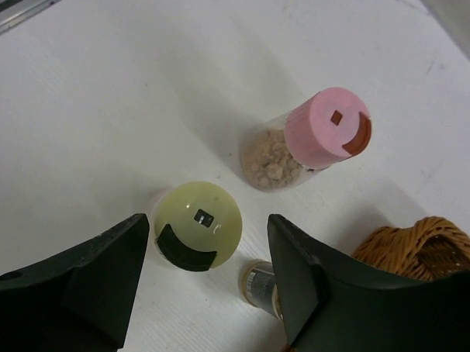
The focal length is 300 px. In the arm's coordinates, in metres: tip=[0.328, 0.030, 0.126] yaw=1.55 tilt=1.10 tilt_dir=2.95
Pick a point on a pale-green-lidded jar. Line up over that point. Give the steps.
Pale-green-lidded jar: at (198, 234)
Where the gripper would land: (203, 222)
Error right in the image ≈ -0.002 m
Error up in the image ≈ -0.006 m
Image right, in the arm's axes = (cos(yaw), sin(yaw)) = (cos(1.55), sin(1.55)) = (0.021, 1.000)
Image up, in the arm's axes = (-sin(yaw), cos(yaw)) = (-1.000, 0.021)
Move = error right × image right + error up × image up = -0.002 × (0.021, 1.000) + (-0.006) × (-1.000, 0.021) = (0.006, -0.002) m
Goal = tip + move = (0.328, 0.030) + (0.006, -0.002) = (0.334, 0.028) m
Length of the move = √(0.006² + (-0.002)²) = 0.006 m
Lined up before moving (within 0.02 m)? 0.006 < 0.02, so yes
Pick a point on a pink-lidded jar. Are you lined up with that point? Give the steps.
Pink-lidded jar: at (326, 128)
Where the gripper would land: (203, 222)
Error right in the image ≈ 0.078 m
Error up in the image ≈ 0.060 m
Image right, in the arm's axes = (cos(yaw), sin(yaw)) = (cos(1.55), sin(1.55)) = (0.021, 1.000)
Image up, in the arm's axes = (-sin(yaw), cos(yaw)) = (-1.000, 0.021)
Move = error right × image right + error up × image up = 0.078 × (0.021, 1.000) + 0.060 × (-1.000, 0.021) = (-0.058, 0.079) m
Goal = tip + move = (0.328, 0.030) + (-0.058, 0.079) = (0.270, 0.109) m
Length of the move = √((-0.058)² + 0.079²) = 0.098 m
Lined up (within 0.02 m)? 0.098 ≥ 0.02, so no
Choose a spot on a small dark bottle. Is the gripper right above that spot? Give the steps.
Small dark bottle: at (260, 281)
Where the gripper would land: (203, 222)
Error right in the image ≈ 0.064 m
Error up in the image ≈ -0.038 m
Image right, in the arm's axes = (cos(yaw), sin(yaw)) = (cos(1.55), sin(1.55)) = (0.021, 1.000)
Image up, in the arm's axes = (-sin(yaw), cos(yaw)) = (-1.000, 0.021)
Move = error right × image right + error up × image up = 0.064 × (0.021, 1.000) + (-0.038) × (-1.000, 0.021) = (0.039, 0.063) m
Goal = tip + move = (0.328, 0.030) + (0.039, 0.063) = (0.367, 0.093) m
Length of the move = √(0.039² + 0.063²) = 0.074 m
Lined up (within 0.02 m)? 0.074 ≥ 0.02, so no
